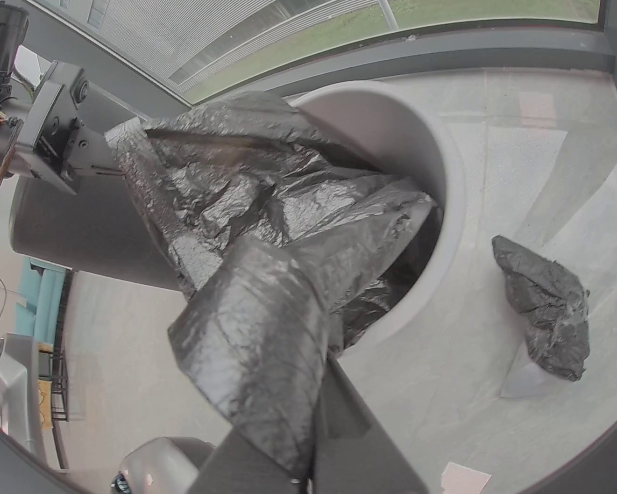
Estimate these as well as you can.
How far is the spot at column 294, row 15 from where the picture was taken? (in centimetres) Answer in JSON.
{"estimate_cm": 41.2}

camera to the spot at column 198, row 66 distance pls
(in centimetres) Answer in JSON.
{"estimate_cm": 66.0}

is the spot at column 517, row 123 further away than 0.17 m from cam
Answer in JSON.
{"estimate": true}

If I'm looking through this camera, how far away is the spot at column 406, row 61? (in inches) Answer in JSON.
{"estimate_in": 15.0}

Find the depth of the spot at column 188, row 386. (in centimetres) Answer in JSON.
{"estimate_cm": 57.4}

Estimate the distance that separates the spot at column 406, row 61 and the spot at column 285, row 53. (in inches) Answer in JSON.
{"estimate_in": 13.8}

